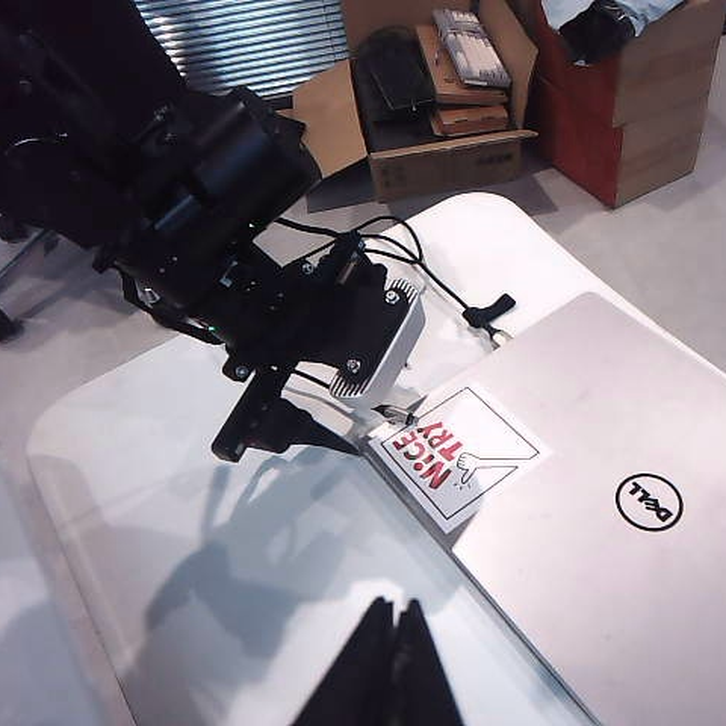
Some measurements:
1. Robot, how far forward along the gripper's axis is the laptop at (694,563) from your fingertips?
About 9 inches.
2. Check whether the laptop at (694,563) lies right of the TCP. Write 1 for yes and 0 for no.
1
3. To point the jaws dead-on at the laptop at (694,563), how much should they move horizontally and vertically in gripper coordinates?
Right: 5 inches; down: 9 inches.
